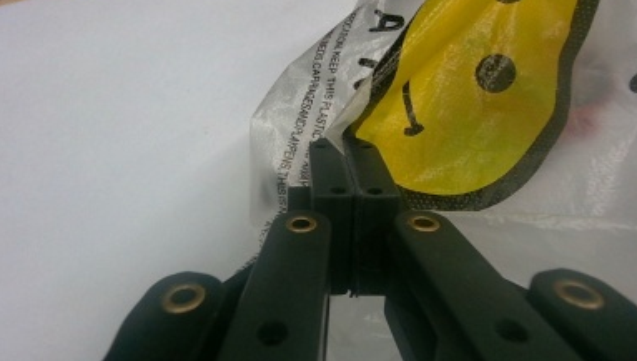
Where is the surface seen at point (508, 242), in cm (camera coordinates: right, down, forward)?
(8.3, 2.7, 15.8)

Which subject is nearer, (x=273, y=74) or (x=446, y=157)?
(x=446, y=157)

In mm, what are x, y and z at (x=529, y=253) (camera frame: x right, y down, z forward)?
(92, 32, 157)

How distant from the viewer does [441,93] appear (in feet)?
0.398

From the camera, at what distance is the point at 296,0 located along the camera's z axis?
0.996ft

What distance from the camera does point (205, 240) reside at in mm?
164

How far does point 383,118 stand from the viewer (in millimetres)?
126

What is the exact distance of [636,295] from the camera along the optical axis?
0.157 m

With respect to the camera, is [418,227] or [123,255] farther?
[123,255]

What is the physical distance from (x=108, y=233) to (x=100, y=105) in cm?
8.9

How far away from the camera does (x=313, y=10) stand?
296 millimetres

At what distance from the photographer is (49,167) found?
0.179 m

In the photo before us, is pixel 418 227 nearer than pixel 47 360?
Yes

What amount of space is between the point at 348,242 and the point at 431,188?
0.201ft

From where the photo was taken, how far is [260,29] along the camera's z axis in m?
0.273

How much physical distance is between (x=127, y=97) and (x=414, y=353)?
0.704 ft

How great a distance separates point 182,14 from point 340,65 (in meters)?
0.200
